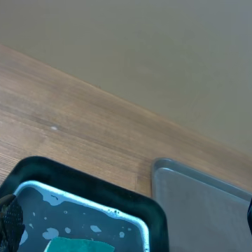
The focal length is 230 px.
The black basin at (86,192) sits 0.286 m from the camera.
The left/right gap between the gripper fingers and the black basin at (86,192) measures 0.062 m to the left.
